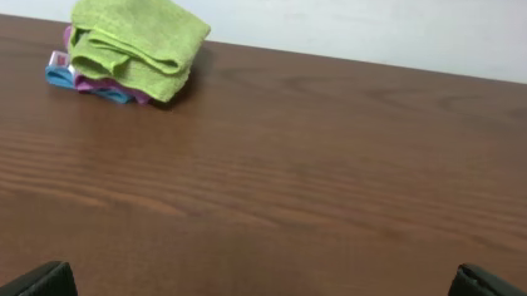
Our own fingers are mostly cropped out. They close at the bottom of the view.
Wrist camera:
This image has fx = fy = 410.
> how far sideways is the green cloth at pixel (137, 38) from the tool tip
Left 4.8 in.
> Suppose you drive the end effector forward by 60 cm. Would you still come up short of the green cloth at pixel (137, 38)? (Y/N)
N.
